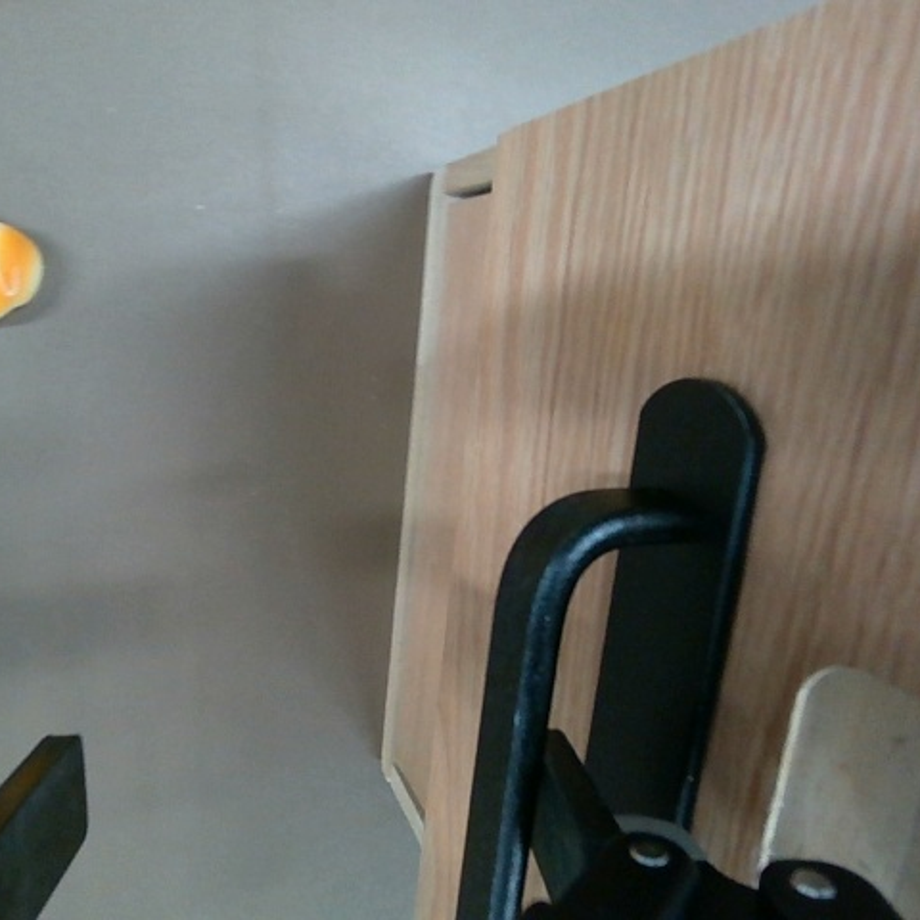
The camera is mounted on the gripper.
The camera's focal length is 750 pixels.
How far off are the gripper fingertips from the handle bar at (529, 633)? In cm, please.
5.8 cm
